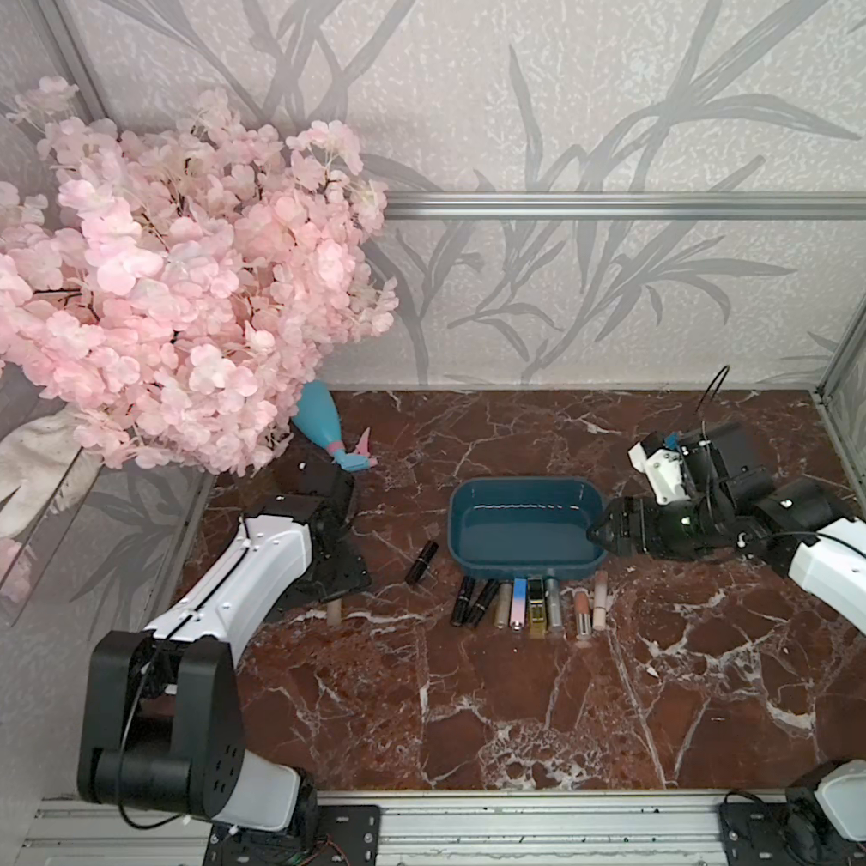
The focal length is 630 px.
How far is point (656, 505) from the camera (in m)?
0.704
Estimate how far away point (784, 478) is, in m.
1.101
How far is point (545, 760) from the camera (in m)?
0.812
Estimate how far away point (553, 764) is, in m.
0.807
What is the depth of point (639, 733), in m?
0.831
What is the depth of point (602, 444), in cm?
115.3
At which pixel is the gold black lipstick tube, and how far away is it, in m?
(538, 584), 0.946 m
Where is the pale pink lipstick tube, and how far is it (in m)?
(601, 579), 0.966 m
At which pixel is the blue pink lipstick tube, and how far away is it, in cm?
(519, 590), 94.3 cm
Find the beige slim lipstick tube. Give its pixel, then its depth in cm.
(504, 590), 94.9 cm
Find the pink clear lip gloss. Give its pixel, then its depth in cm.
(581, 597), 94.4 cm
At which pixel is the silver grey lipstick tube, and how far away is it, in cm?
(553, 591), 94.5 cm
